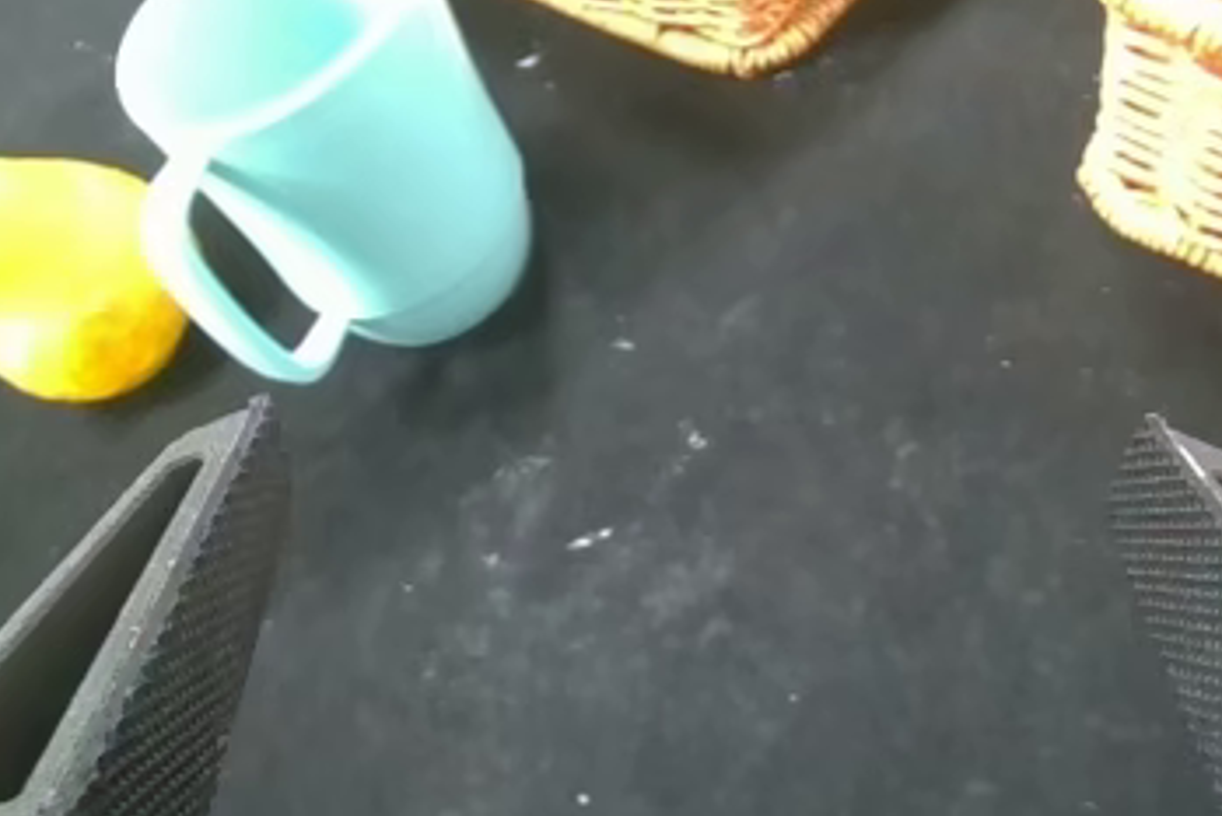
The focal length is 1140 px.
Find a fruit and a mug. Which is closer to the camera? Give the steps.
Fruit: pixel (33, 264), depth ≈ 31.9 cm
Mug: pixel (344, 124), depth ≈ 25.6 cm
Depths: 25.6 < 31.9
Answer: mug
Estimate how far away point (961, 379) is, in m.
0.273
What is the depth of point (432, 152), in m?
0.278
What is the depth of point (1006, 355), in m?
0.272
